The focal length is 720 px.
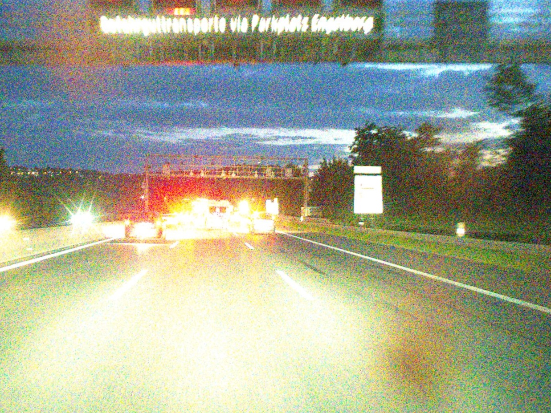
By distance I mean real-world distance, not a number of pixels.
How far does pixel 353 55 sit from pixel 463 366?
16.6 m

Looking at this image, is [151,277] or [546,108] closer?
[151,277]

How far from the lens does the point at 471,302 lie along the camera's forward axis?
12.9 m

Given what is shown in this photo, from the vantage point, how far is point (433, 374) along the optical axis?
693cm

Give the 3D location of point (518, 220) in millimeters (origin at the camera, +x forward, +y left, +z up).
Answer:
(35159, -11527, -663)

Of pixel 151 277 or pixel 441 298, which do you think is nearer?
pixel 441 298

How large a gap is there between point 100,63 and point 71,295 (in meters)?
11.3

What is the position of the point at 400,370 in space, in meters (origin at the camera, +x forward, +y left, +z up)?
(7.10, -1.21, -1.52)

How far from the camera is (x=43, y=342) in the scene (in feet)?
26.5

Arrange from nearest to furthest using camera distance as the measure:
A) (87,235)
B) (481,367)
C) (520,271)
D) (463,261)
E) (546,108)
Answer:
(481,367) → (520,271) → (463,261) → (546,108) → (87,235)

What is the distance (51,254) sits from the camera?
76.5 ft

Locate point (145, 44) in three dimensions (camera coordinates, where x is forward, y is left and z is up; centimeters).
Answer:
(2219, 403, 481)

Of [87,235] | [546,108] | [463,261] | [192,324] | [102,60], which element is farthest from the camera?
[87,235]

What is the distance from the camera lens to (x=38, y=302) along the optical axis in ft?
37.4

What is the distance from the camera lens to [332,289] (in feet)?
46.9

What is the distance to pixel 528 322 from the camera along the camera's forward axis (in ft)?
34.5

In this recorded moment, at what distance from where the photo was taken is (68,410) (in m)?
5.46

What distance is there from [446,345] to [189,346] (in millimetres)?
3021

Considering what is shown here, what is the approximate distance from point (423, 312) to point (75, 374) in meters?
6.42

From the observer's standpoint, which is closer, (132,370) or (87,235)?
(132,370)

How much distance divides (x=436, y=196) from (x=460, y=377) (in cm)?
4155

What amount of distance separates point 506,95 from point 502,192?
4.68 m

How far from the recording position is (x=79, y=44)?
22.0 m
